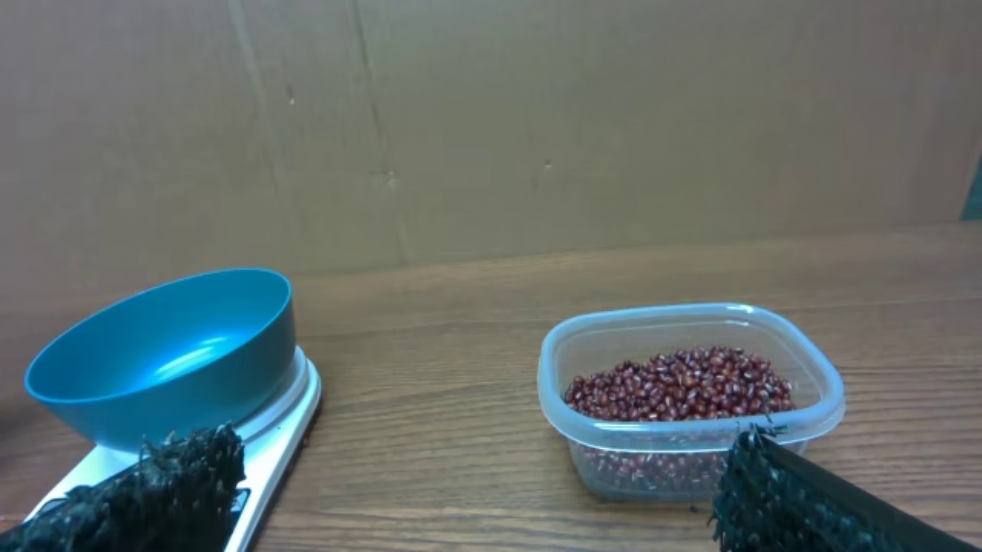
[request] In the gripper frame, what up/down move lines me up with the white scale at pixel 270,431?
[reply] Down: 17.7 cm.
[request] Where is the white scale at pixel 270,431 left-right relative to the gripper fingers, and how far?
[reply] Left: 15.5 cm.
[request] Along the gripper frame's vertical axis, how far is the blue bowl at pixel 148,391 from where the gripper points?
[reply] Down: 10.7 cm.
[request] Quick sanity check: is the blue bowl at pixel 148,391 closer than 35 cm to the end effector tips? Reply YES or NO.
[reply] YES.
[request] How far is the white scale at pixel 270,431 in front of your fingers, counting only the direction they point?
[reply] 20.1 cm.
